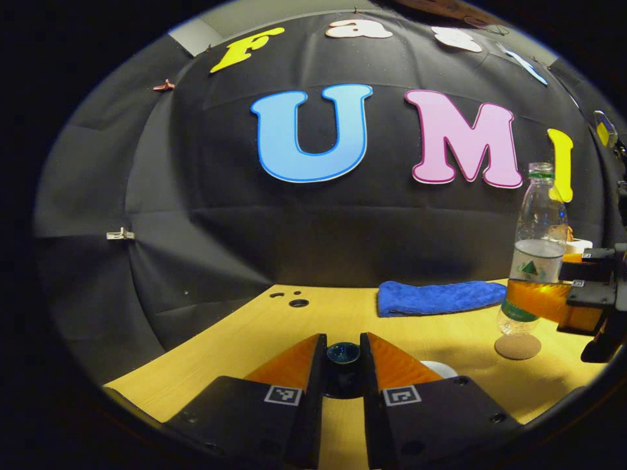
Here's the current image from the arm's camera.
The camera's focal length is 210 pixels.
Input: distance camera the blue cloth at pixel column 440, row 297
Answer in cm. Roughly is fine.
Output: about 42 cm
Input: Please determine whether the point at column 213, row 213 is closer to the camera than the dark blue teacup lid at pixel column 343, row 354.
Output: no
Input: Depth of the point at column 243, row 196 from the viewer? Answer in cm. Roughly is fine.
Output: about 55 cm
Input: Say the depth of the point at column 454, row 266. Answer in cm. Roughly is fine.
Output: about 47 cm
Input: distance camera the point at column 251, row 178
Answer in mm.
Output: about 524 mm
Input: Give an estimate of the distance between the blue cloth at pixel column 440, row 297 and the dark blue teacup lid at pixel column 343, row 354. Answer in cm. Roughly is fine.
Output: about 43 cm
